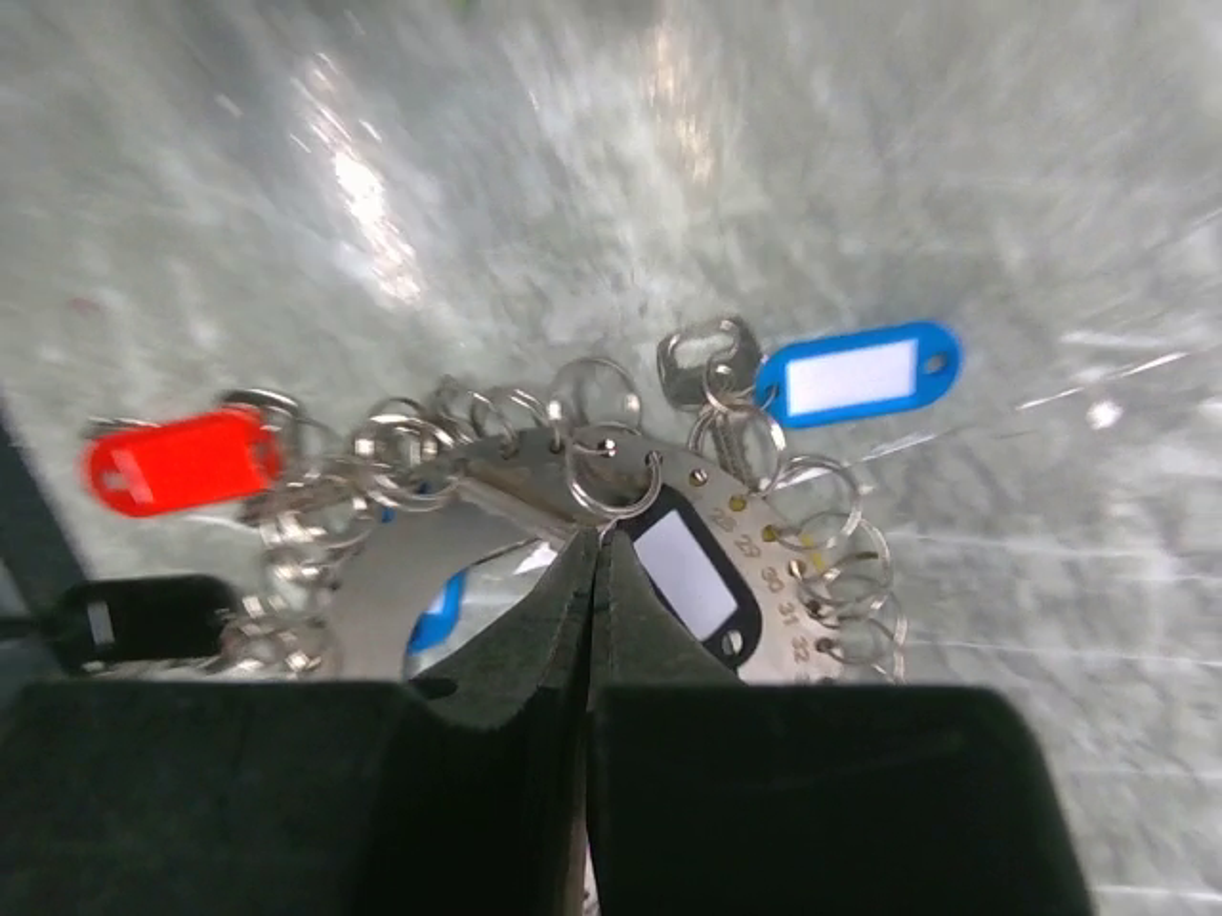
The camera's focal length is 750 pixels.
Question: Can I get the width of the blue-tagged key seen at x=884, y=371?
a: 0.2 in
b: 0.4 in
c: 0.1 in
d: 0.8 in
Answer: d

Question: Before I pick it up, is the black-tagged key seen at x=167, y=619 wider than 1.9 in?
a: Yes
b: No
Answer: b

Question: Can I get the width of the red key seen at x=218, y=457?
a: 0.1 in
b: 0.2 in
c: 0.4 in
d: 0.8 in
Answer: d

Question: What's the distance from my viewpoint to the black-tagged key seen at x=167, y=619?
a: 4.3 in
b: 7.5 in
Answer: b

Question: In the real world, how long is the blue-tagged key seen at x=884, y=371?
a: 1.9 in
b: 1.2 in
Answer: a

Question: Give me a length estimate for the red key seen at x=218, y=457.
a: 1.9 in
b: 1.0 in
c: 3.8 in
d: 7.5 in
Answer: a

